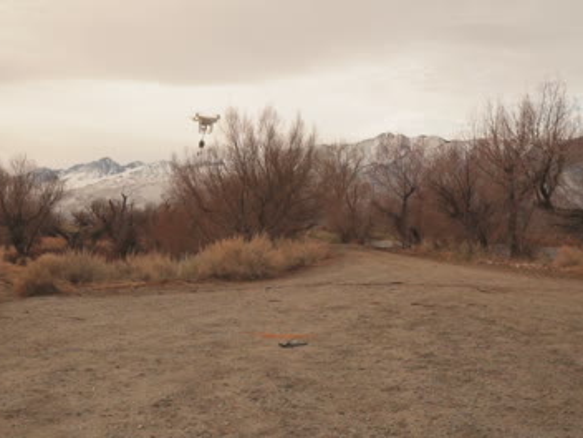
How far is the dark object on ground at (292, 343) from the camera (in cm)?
559.8
